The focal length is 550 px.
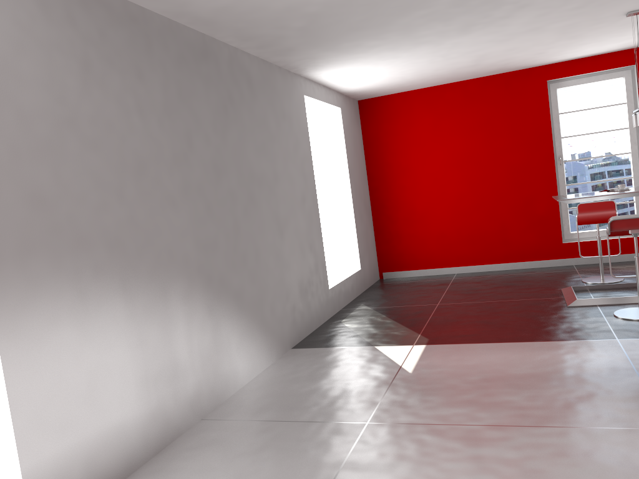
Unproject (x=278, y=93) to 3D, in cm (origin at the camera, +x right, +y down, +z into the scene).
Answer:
(-39, -138, 522)

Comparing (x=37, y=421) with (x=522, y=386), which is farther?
(x=522, y=386)

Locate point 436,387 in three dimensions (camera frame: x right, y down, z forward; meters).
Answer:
(0.75, 0.95, 3.56)

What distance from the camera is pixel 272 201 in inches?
192

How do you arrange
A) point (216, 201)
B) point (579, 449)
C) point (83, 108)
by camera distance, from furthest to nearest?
point (216, 201) → point (83, 108) → point (579, 449)

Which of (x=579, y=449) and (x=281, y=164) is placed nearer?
(x=579, y=449)

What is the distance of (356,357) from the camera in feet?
14.6

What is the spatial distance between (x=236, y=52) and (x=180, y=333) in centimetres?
237

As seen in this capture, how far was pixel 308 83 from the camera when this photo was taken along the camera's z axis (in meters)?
6.04

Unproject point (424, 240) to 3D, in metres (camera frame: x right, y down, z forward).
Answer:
(1.48, 0.01, 7.83)

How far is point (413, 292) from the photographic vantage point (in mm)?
6806

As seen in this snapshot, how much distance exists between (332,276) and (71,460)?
15.1 ft

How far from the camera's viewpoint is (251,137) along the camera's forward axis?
4599mm

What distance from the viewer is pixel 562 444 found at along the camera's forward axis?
8.63ft

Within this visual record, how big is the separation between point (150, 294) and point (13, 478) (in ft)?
3.78

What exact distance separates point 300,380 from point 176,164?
178 cm

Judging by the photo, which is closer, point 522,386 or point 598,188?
point 522,386

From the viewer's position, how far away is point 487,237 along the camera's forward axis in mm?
7541

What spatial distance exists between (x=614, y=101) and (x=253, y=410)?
19.8 feet

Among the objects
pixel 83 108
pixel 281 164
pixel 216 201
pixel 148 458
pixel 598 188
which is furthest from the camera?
pixel 598 188

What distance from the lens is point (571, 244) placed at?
23.6 feet

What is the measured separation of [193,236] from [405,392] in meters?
1.72

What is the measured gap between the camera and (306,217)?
5.59 meters
